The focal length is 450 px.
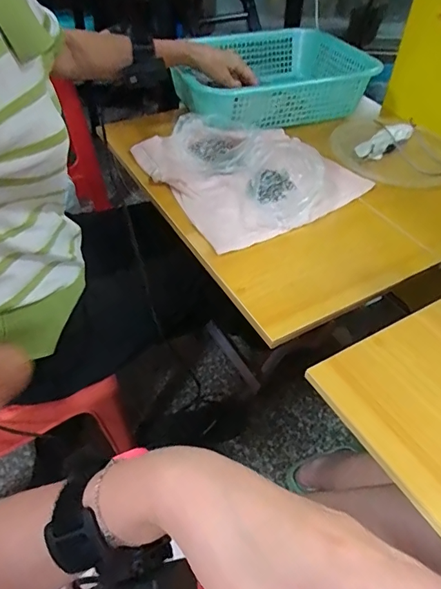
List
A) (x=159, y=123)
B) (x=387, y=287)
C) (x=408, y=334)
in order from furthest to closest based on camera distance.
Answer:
(x=159, y=123), (x=387, y=287), (x=408, y=334)

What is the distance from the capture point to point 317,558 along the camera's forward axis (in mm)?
185

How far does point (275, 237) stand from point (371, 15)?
5.079 ft

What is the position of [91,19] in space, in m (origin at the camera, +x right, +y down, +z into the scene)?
(-0.496, -1.061, 1.744)

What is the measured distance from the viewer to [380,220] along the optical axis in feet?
2.285

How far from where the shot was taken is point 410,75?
93.0cm

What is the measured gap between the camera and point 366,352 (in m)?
0.482

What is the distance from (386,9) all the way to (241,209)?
1537 mm

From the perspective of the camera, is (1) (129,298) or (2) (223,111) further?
(2) (223,111)

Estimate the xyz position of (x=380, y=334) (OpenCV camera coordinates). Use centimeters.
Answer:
(17.7, 4.5, 50.1)

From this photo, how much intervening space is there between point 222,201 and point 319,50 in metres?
0.560

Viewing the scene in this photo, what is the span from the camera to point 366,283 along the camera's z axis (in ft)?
2.018

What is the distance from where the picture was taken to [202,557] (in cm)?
19.6

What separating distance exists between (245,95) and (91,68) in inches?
10.73

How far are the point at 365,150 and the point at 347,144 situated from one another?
4.6 cm

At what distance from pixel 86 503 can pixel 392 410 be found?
12.53 inches

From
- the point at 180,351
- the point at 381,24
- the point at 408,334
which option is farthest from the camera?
the point at 381,24

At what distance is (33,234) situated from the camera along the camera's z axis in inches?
22.05

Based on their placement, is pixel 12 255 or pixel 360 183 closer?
pixel 12 255

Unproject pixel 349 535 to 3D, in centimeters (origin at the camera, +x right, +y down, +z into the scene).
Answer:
(5.5, 10.3, 19.3)

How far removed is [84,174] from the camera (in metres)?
1.417

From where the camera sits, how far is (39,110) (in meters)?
0.437

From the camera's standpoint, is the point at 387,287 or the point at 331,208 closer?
the point at 387,287
